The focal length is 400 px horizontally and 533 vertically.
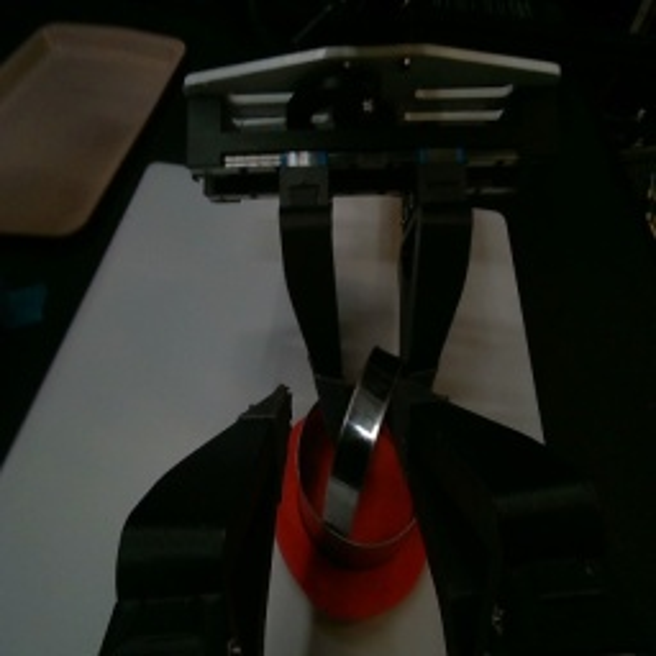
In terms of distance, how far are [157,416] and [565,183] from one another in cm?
31.8

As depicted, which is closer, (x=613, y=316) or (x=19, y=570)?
(x=19, y=570)

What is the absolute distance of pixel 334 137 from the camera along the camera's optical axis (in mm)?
143

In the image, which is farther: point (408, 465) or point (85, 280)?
point (85, 280)

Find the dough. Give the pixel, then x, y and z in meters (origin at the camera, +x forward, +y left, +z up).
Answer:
(354,595), at (0.155, -0.009, -0.076)

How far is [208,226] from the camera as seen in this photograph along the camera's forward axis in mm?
270

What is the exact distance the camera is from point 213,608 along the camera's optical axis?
0.069 metres

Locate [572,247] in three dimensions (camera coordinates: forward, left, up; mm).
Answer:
(279, -170, 46)

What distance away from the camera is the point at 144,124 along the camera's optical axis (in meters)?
0.302

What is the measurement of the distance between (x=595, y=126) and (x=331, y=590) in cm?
37.4

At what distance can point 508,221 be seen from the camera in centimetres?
28.8

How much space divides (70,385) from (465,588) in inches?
7.99

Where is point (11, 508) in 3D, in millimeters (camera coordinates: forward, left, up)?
(178, 143, -59)

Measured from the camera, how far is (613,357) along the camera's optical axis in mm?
237

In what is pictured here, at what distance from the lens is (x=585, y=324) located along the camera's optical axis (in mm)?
248

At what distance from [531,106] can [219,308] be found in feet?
0.573

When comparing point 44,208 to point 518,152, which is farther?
point 44,208

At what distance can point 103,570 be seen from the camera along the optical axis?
168mm
